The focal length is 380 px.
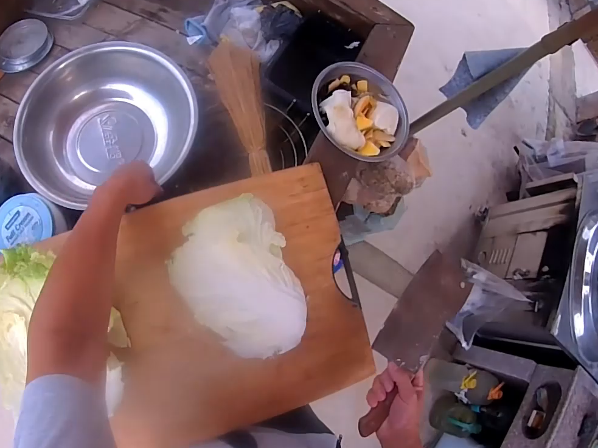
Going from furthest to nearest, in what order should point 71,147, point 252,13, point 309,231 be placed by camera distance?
point 252,13 > point 71,147 > point 309,231

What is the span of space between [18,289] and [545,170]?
2.29m

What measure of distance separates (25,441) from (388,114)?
26.69 inches

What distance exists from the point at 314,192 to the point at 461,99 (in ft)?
1.85

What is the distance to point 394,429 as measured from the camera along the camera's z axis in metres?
0.47

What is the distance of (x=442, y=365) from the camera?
1.57 m

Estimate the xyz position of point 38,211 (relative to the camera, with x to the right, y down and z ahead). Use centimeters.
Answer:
(-42.4, -2.9, 50.7)

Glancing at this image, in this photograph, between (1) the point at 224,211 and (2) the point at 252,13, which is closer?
(1) the point at 224,211

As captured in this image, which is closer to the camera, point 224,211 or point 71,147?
point 224,211

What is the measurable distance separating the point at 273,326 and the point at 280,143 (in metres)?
0.42

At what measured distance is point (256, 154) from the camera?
0.70 metres

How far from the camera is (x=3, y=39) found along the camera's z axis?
0.65 metres

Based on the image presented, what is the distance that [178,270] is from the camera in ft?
1.61

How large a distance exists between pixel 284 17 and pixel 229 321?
0.64 meters

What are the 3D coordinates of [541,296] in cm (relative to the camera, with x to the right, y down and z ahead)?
(95.3, 25.2, 122.0)

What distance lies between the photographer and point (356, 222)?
1.26 m

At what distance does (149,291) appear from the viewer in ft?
1.64

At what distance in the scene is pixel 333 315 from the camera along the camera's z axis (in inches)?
22.99

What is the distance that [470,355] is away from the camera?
5.431 feet

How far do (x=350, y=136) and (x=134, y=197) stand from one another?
35.2 cm

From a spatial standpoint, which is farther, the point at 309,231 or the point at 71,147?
the point at 71,147

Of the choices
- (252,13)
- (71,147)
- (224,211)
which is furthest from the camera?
(252,13)

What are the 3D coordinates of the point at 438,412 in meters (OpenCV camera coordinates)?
(0.787, 0.992, 1.749)
